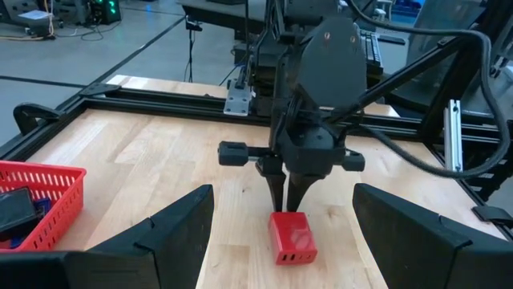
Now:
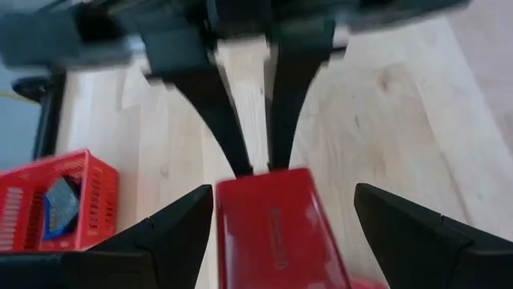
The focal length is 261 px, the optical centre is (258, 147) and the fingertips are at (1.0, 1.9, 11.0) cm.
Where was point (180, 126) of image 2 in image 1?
[165, 194]
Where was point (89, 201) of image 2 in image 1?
[52, 217]
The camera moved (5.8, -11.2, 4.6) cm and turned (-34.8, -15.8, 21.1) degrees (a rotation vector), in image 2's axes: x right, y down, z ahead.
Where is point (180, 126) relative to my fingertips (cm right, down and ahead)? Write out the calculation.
In image 1: (165, 194)
Lens distortion: small
With the camera's turn undone = (165, 194) rotated by (34.8, 15.8, -21.1) degrees = (231, 51)
Disparity in y = 51 - 126 = -75 px
Pixels from centre = 51 - 147 = -96 px
Depth = (focal length × move down - pixels from centre × move ahead) / disparity = (261 × (-11.2) - (-96) × 4.6) / (-75) = (-2923.2 - (-441.6)) / (-75) = -2481.6 / (-75) = 33.1 cm
Right of the camera = (x - centre x) × depth / focal length = (180 - 258) × 33.1 / 261 = -9.9 cm
Down from the camera = (y - centre y) × depth / focal length = (126 - 147) × 33.1 / 261 = -2.7 cm
Offset = (right, down, depth) - fingertips = (-9.9, -2.7, 33.1) - (1.0, 1.9, 11.0) = (-10.9, -4.6, 22.1) cm
Would the fingertips close on that exact spot? no
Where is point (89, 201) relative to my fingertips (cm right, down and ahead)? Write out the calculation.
In image 1: (52, 217)
Lens distortion: small
With the camera's turn undone = (52, 217) rotated by (34.8, 15.8, -21.1) degrees = (159, 105)
Disparity in y = 105 - 201 = -96 px
Pixels from centre = 105 - 147 = -42 px
Depth = (focal length × move down - pixels from centre × move ahead) / disparity = (261 × (-11.2) - (-42) × 4.6) / (-96) = (-2923.2 - (-193.2)) / (-96) = -2730 / (-96) = 28.4 cm
Right of the camera ≈ -18.7 cm
Down from the camera ≈ 5.9 cm
Offset = (right, down, depth) - fingertips = (-18.7, 5.9, 28.4) - (1.0, 1.9, 11.0) = (-19.7, 4.0, 17.4) cm
Would the fingertips close on that exact spot? no
